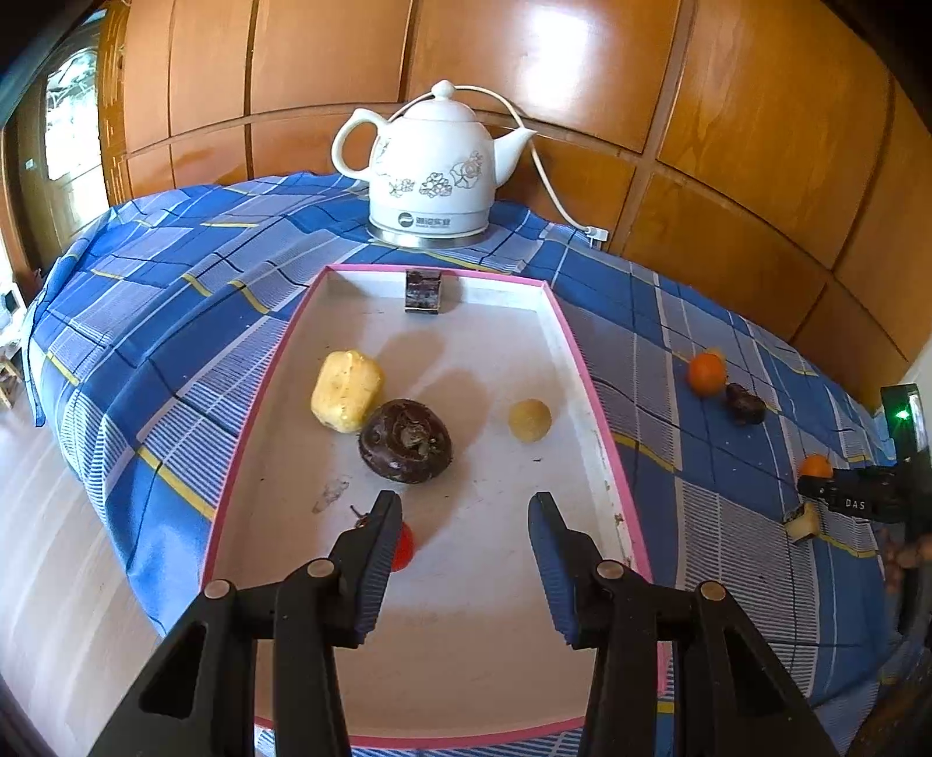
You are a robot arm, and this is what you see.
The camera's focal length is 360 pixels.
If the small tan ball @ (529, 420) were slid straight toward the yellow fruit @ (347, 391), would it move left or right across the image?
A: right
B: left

B

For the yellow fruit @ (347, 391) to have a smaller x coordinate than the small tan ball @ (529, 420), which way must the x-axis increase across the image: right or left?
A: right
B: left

A

